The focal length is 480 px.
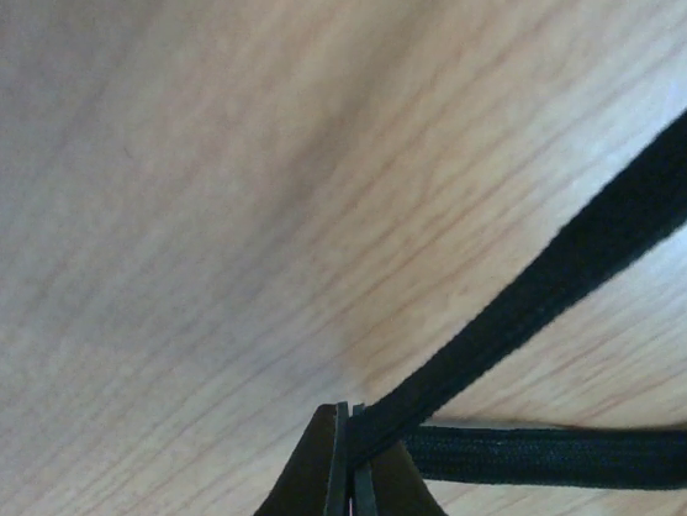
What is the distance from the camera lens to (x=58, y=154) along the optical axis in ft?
0.301

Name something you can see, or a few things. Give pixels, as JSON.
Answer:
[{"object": "flat black lace", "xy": [575, 257]}]

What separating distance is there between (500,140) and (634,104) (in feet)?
0.067

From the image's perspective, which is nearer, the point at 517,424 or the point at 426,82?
the point at 426,82

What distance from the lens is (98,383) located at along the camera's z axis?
11.6cm

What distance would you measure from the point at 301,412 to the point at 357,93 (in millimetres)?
71

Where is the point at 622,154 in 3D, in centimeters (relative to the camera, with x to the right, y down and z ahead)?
(4.5, -1.7, 7.6)

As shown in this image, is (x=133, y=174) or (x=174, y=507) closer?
(x=133, y=174)

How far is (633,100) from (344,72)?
45 mm

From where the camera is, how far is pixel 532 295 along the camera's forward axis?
2.93 inches

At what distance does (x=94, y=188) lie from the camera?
9.4 centimetres

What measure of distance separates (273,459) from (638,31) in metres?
0.113

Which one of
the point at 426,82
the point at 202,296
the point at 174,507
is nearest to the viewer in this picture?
the point at 426,82

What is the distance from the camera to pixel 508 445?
0.101 metres

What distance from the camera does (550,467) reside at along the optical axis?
0.102 m

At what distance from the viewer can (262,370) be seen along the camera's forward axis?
0.350ft

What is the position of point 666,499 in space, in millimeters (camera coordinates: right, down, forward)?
(71, 53, 104)

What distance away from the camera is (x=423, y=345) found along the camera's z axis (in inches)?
3.84
